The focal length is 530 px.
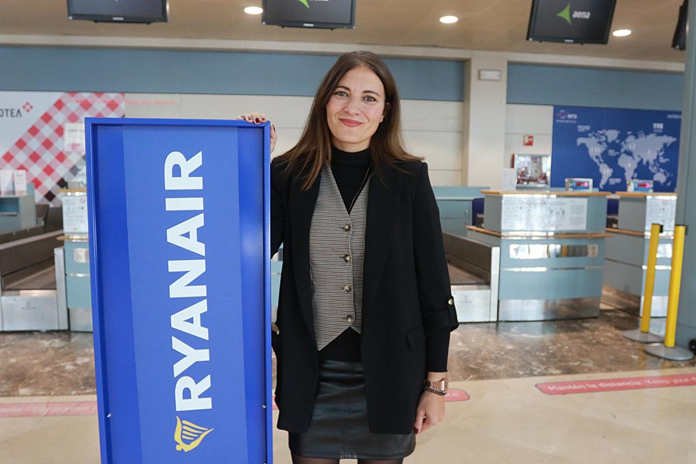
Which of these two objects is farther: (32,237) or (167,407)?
(32,237)

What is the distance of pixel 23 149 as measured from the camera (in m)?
7.53

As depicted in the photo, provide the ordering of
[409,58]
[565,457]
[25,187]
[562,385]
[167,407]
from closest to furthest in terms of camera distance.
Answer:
[167,407]
[565,457]
[562,385]
[25,187]
[409,58]

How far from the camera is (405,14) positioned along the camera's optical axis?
627cm

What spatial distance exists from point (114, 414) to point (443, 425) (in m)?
1.96

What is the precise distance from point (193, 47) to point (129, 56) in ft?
3.14

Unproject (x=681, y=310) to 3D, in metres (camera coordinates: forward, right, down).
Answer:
(3.89, 2.44, 0.58)

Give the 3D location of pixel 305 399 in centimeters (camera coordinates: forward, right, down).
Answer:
(124, -10, 39)

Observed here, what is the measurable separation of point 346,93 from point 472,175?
727 centimetres

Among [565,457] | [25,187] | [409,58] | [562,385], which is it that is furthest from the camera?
[409,58]

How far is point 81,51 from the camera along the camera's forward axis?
7395 mm

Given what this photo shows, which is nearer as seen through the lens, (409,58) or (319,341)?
(319,341)

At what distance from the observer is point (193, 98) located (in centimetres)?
768

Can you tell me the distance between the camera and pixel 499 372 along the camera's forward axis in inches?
138

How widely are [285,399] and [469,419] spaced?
1796mm

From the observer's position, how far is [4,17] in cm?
636

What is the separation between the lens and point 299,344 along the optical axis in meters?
1.22

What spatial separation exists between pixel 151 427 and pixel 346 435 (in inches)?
18.0

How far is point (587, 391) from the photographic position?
10.3 ft

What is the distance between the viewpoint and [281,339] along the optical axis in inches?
48.5

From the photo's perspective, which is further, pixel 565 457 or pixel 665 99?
pixel 665 99

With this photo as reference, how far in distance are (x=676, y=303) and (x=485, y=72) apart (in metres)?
5.13

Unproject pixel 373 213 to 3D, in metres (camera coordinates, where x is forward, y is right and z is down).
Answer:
(1.21, 0.06, -0.04)
